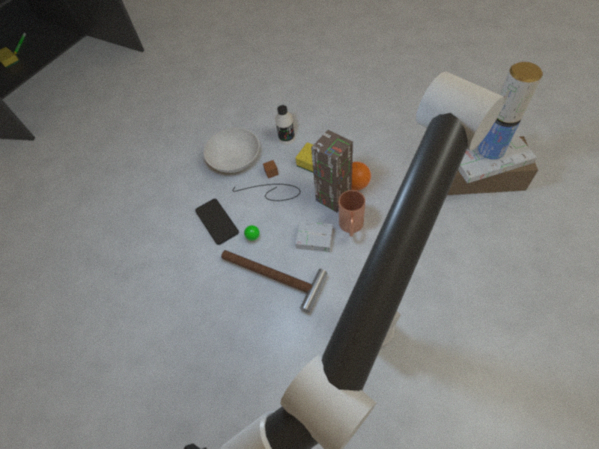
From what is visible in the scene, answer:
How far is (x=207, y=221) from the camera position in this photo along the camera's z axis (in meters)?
1.160

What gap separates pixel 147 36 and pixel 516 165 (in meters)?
1.464

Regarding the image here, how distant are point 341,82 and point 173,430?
115.9 centimetres

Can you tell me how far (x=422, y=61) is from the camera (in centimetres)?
145.9

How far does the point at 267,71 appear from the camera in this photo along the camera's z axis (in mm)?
1503

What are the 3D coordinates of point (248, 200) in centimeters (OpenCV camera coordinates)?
(-14.8, -7.0, 119.8)

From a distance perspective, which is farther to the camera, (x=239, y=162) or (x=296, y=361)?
(x=239, y=162)

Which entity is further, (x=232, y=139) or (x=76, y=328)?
(x=232, y=139)

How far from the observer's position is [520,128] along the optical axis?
125.6 centimetres

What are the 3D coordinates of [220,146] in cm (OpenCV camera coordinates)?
(-24.7, -24.4, 129.6)

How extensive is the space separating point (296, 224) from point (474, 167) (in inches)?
19.08

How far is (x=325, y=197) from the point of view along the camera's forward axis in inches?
44.26

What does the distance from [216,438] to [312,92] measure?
107.9cm

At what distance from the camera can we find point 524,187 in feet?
3.678

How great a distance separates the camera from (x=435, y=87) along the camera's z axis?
482 mm

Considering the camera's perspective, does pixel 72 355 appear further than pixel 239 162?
No

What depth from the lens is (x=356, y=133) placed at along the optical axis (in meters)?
1.302
